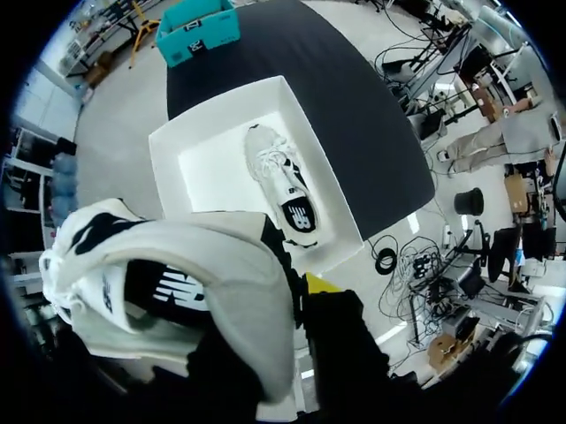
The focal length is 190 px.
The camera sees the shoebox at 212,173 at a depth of 43.2 cm.
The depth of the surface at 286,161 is 37.0 cm.
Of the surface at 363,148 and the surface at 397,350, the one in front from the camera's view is the surface at 363,148.
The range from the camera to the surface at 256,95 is 35.0 cm.
